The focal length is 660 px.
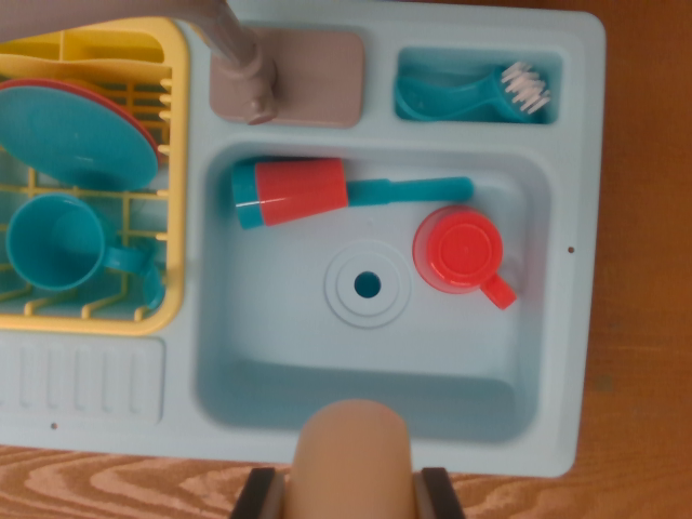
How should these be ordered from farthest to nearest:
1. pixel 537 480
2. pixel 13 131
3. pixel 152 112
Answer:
pixel 537 480
pixel 152 112
pixel 13 131

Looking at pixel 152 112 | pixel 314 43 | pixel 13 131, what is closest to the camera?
pixel 314 43

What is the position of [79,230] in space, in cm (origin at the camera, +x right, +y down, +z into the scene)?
(-17.7, -2.3, 43.5)

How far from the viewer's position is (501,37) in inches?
14.59

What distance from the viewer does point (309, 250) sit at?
1.452 ft

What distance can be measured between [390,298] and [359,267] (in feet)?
0.10

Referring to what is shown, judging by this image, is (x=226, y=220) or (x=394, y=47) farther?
(x=226, y=220)

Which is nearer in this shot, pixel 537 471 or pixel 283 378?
pixel 537 471

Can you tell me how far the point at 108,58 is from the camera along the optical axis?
401 millimetres

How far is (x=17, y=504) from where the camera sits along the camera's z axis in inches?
20.03

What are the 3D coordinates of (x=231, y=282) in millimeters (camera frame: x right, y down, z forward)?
(-79, 11, 438)

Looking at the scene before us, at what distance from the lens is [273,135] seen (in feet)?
1.24

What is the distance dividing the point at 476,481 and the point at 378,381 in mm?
121

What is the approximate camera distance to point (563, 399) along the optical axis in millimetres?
388

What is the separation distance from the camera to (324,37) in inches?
14.11

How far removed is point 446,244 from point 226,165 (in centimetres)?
14.2

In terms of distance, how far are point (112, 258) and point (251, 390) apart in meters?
0.12

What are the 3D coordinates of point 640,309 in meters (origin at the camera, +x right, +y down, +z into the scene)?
(0.208, 0.031, 0.479)

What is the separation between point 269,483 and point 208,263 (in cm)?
27.1

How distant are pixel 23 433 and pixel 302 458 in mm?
306

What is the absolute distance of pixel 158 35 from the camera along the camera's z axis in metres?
0.37

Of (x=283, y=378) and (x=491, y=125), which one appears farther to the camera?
(x=283, y=378)

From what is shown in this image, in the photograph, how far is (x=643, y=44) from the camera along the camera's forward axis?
0.46m
